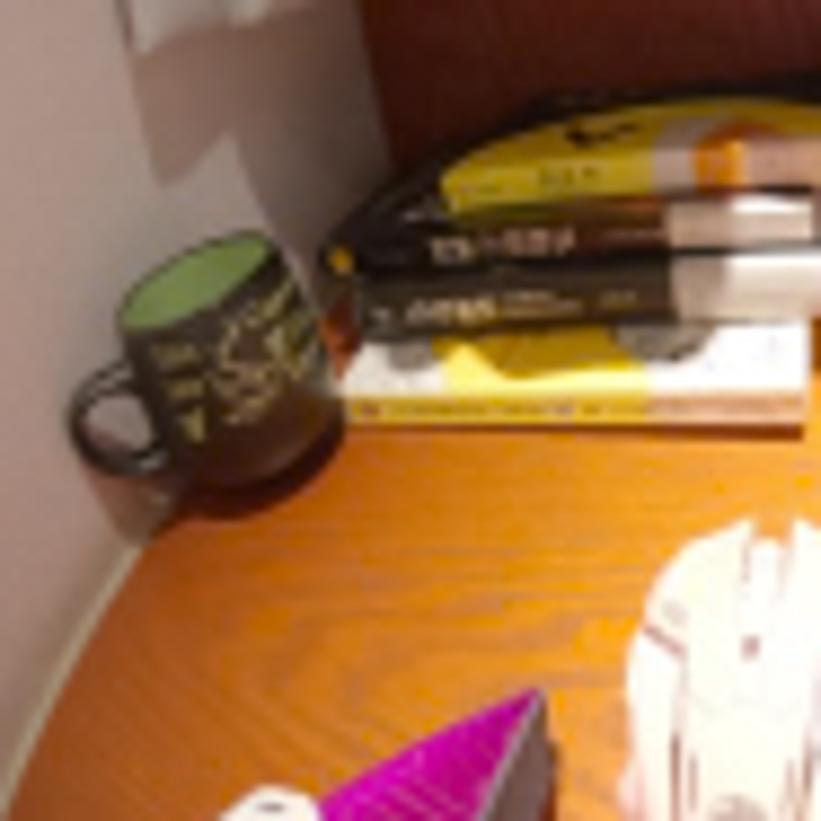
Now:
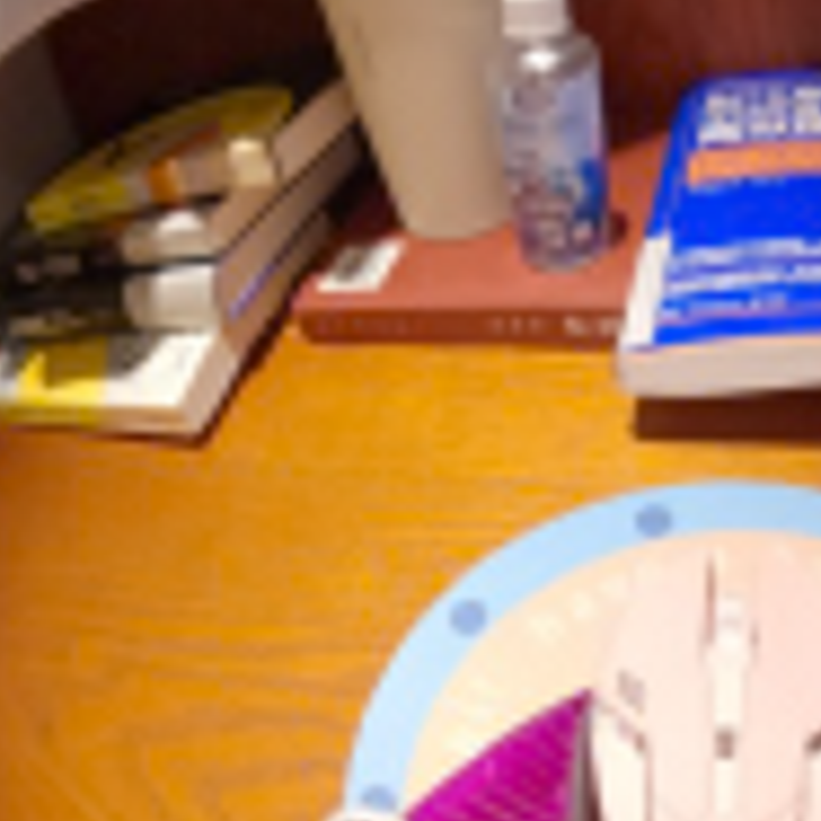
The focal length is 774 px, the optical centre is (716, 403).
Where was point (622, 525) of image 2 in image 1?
out of view
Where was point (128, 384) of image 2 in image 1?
[687, 371]
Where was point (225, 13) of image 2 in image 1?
[648, 29]
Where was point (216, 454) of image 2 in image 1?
[819, 446]
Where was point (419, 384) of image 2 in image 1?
out of view
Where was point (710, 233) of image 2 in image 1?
out of view
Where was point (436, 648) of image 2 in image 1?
out of view
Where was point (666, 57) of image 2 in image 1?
out of view
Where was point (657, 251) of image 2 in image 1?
out of view
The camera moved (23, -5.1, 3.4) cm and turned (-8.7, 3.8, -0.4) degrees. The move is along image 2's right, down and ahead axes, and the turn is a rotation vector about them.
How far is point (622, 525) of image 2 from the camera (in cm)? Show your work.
In image 1: out of view, so can't triangulate
Depth by eye ≈ 24.7 cm
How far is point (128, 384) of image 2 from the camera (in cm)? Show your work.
In image 1: (687, 371)
Lens distortion: too large to triangulate
Depth by eye ≈ 26.8 cm
